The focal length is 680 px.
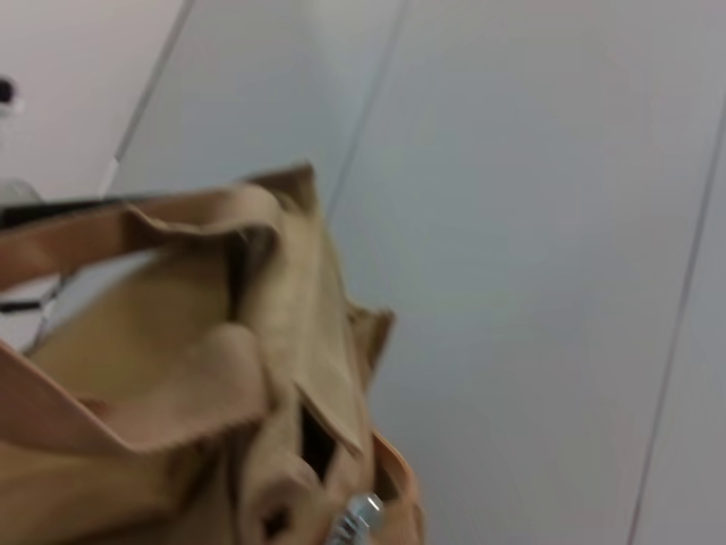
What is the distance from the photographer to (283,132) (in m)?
0.896

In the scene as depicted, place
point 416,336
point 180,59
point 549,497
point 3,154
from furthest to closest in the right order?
point 180,59 > point 3,154 > point 416,336 > point 549,497

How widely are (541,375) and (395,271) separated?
197 mm

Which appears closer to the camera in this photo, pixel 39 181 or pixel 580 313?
pixel 580 313

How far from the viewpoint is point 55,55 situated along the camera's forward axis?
2.992 ft

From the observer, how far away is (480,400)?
671 mm

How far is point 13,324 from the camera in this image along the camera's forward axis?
92.4 cm

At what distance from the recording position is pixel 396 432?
2.294 feet

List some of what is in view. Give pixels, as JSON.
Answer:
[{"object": "bag", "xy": [205, 376]}]

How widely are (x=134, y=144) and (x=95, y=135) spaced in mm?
57

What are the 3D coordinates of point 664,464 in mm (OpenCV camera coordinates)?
(245, 159, 580)

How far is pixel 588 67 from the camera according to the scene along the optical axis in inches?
27.96

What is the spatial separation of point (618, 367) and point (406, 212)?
0.282 metres

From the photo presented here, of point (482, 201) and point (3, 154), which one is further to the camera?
point (3, 154)

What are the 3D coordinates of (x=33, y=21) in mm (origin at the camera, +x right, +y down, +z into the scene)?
(-428, -321, 880)

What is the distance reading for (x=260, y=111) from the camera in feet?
3.042

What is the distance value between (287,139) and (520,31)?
1.030ft

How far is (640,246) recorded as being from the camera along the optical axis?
2.090 feet
